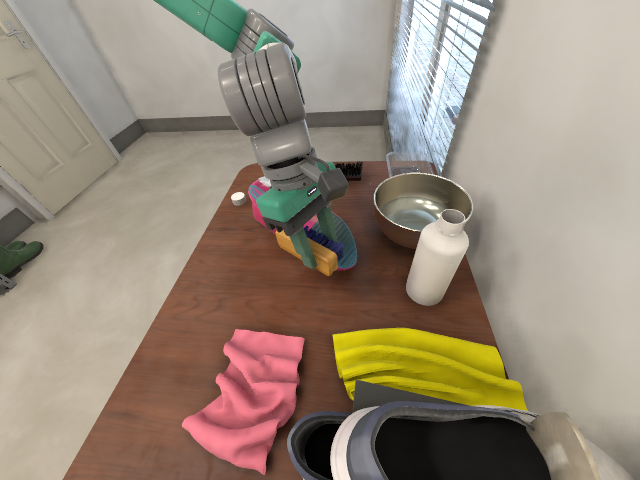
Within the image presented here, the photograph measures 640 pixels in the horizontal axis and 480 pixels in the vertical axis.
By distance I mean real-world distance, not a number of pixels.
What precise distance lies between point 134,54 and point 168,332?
10.165 feet

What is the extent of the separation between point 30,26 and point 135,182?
1173 millimetres

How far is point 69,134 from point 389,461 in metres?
3.013

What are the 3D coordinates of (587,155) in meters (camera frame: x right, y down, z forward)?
(0.313, -0.099, 0.306)

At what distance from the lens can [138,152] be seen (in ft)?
8.758

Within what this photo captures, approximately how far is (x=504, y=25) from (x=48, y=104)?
288.5 centimetres

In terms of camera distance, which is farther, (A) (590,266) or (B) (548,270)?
(B) (548,270)

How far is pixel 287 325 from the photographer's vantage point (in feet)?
1.518

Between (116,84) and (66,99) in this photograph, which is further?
(116,84)

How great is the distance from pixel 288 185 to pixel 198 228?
1686mm

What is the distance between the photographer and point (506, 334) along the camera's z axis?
457mm

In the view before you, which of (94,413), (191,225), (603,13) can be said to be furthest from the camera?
(191,225)

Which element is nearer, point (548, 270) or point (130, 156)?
point (548, 270)

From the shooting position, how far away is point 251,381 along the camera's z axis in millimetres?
384

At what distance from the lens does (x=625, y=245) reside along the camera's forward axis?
0.260 m

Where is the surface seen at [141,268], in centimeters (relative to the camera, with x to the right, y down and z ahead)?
(-108.2, 17.3, 158.5)

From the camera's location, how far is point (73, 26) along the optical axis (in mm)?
2225

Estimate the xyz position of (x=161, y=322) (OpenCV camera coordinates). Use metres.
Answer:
(-0.295, 0.153, 0.486)

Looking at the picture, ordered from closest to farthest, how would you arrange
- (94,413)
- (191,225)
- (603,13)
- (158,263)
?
1. (603,13)
2. (94,413)
3. (158,263)
4. (191,225)

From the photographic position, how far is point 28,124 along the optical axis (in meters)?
1.854

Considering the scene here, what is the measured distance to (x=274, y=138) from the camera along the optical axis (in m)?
0.287

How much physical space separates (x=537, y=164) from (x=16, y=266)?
8.380ft

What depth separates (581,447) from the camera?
0.147 m
